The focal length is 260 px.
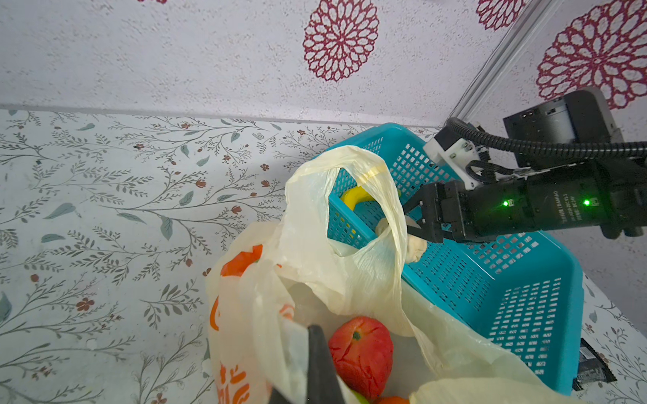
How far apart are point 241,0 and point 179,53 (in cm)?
14.2

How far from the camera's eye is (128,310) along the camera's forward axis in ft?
0.89

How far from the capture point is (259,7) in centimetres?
44.0

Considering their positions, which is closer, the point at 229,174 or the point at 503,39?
the point at 229,174

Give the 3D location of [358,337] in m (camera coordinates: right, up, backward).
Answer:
(0.035, -0.130, -0.267)

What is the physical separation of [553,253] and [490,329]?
14.6 cm

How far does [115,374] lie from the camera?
237mm

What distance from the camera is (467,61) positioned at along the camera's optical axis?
701 mm

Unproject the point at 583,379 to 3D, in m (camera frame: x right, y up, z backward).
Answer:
(0.361, -0.231, -0.385)

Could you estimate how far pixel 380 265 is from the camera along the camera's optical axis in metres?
0.26

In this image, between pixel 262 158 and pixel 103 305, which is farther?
pixel 262 158

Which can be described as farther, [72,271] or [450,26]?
[450,26]

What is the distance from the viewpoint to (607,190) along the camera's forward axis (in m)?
0.23

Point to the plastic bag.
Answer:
[340,253]

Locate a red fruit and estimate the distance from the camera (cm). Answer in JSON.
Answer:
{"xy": [359, 354], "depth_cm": 25.7}

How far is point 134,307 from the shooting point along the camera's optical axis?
0.900 ft

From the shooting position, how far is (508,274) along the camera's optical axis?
0.45 metres

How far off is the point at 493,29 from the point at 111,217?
89.0cm

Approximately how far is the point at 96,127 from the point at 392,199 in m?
0.49
